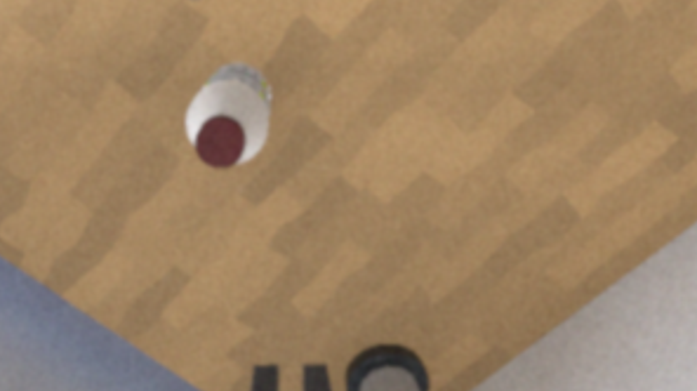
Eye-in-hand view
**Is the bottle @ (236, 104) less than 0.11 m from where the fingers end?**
nope

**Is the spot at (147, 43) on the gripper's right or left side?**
left

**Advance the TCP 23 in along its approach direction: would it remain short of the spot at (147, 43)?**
nope

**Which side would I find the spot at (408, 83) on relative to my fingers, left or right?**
right

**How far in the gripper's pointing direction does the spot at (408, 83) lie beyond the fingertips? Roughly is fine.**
roughly 14 in

